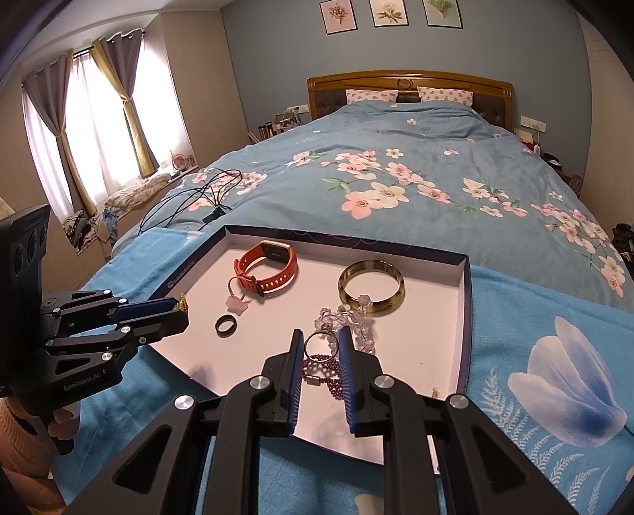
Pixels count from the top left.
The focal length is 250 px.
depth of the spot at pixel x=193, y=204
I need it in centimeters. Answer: 77.7 cm
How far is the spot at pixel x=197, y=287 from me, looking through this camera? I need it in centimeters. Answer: 27.3 cm
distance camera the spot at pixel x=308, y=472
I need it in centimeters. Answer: 11.1 cm
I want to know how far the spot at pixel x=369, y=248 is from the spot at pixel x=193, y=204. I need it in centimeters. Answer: 74.2 cm
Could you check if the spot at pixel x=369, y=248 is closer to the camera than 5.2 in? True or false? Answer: false
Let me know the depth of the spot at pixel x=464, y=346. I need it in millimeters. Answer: 142 mm
